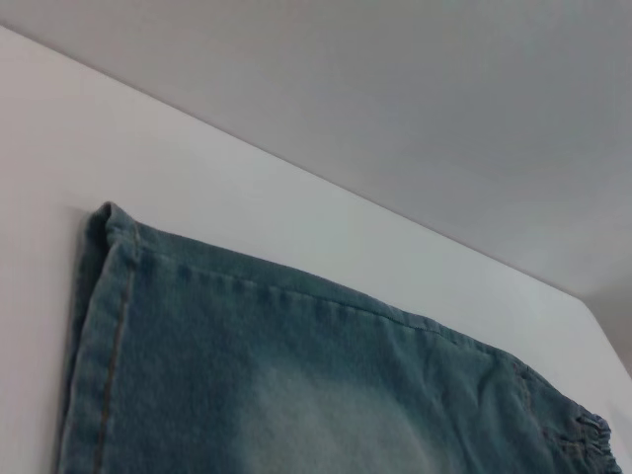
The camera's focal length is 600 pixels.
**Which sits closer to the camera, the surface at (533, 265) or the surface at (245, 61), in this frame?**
The surface at (245, 61)

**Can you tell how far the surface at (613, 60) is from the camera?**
~44.0 centimetres

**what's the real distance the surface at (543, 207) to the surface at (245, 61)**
~36.2 centimetres

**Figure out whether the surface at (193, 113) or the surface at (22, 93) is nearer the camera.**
The surface at (22, 93)

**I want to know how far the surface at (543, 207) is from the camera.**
~59.8 centimetres

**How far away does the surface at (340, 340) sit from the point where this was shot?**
~36.6 centimetres

